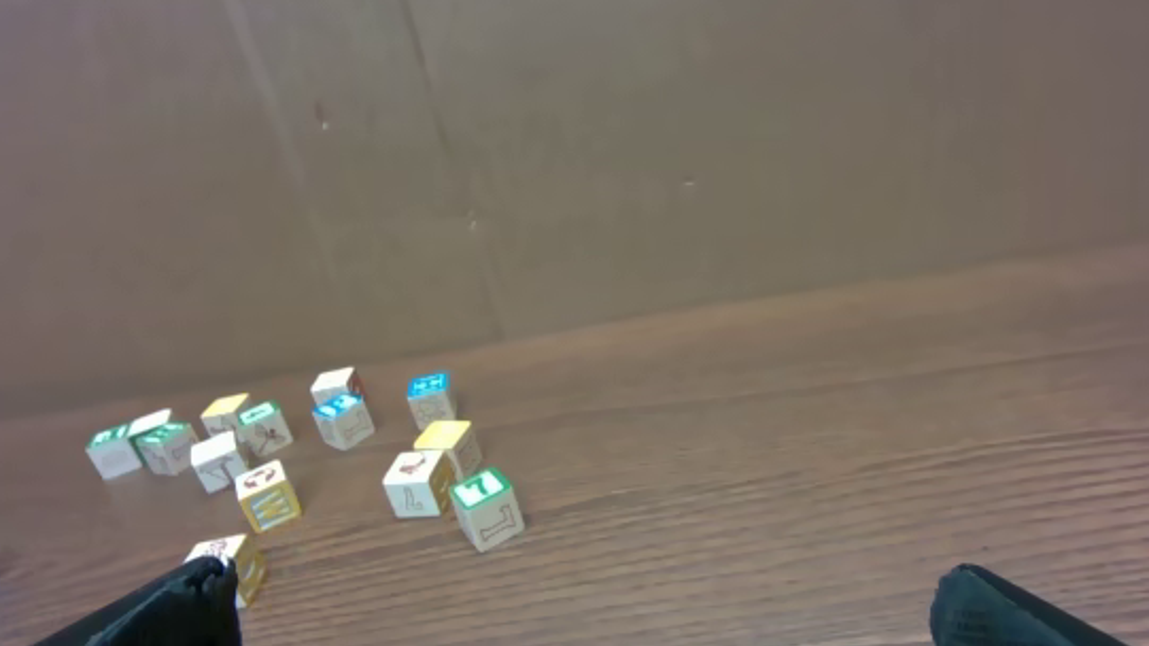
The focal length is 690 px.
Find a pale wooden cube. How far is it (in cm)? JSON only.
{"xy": [421, 477], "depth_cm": 41.5}
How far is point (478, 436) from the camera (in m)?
0.505
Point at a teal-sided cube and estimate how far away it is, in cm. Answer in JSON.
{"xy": [481, 496], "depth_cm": 38.3}
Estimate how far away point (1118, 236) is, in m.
0.580
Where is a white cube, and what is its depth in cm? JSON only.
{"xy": [217, 453], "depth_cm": 49.7}
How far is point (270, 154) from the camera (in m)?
0.594
